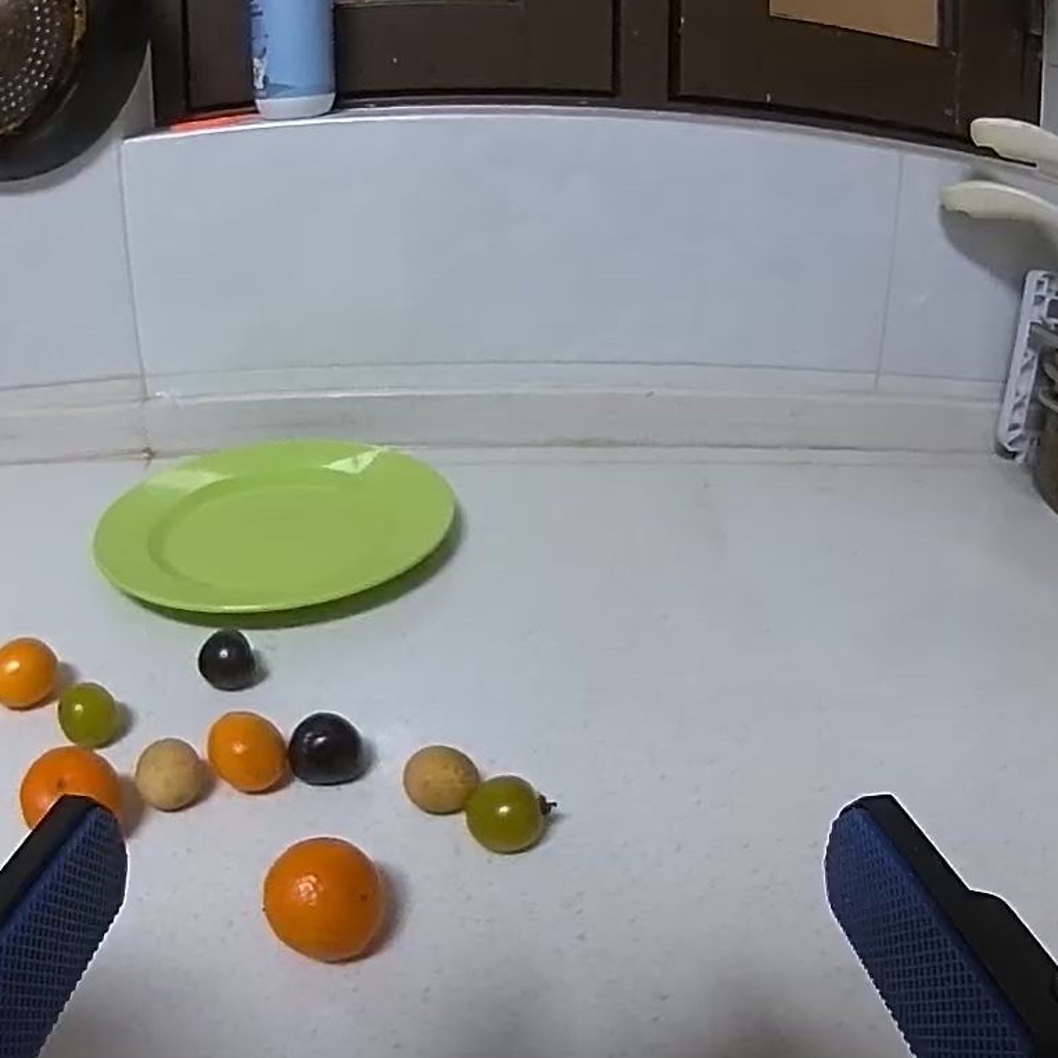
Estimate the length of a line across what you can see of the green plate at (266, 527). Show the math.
Physical size ≈ 21.7 cm
Opposite edges: (93, 550), (453, 505)
Size in the image = sqrt((453 - 93)^2 + (550 - 505)^2) = 363 px
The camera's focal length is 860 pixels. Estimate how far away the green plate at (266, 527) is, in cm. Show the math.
Depth = focal length * physical size / size in the image = 860 * 21.7 / 363 = 51.4 cm
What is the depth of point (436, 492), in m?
0.53
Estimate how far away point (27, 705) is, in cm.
36.1
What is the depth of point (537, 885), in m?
0.29
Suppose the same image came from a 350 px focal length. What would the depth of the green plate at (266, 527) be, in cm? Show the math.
Depth = focal length * physical size / size in the image = 350 * 21.7 / 363 = 20.9 cm
